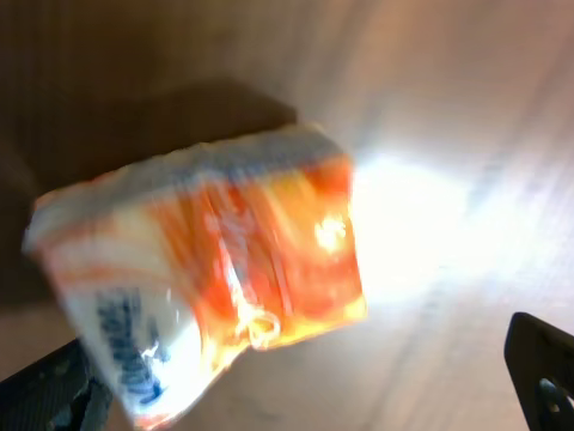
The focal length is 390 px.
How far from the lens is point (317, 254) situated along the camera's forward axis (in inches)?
3.33

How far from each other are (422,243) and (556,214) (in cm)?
6.7

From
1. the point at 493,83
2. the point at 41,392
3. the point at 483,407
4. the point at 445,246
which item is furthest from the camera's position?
the point at 483,407

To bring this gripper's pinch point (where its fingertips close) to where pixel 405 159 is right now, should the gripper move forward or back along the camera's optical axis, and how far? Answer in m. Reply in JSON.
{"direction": "forward", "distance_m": 0.032}

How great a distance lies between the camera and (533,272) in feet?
0.56

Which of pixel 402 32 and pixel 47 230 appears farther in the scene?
pixel 402 32

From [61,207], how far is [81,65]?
36mm

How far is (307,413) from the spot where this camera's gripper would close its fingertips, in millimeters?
81

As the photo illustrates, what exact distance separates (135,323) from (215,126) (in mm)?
55

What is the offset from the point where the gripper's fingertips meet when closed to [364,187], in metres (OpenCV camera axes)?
(0.022, -0.044, 0.031)

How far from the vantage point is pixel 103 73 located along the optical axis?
0.304 feet

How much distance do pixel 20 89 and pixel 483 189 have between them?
14.5 centimetres

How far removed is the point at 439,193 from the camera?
0.448 ft

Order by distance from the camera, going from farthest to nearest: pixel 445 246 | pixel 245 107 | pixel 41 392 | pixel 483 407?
pixel 483 407
pixel 445 246
pixel 245 107
pixel 41 392

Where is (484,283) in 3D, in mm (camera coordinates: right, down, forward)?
(85, 29, 163)

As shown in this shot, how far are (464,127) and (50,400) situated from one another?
0.443 feet

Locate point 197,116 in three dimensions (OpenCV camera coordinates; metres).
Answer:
(-0.023, -0.026, 0.102)

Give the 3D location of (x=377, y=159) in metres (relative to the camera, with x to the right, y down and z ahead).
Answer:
(0.029, -0.018, 0.124)

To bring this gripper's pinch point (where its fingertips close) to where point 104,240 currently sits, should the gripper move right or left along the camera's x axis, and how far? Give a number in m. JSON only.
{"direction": "left", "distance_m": 0.037}

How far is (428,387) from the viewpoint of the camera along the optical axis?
178mm

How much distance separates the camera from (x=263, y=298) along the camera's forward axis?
0.08 meters

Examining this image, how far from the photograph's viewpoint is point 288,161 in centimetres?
8.1

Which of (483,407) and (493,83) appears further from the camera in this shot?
(483,407)

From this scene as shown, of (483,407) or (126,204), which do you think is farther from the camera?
(483,407)

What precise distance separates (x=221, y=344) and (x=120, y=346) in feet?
0.06

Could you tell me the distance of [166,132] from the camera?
0.10 m

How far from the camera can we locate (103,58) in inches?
3.60
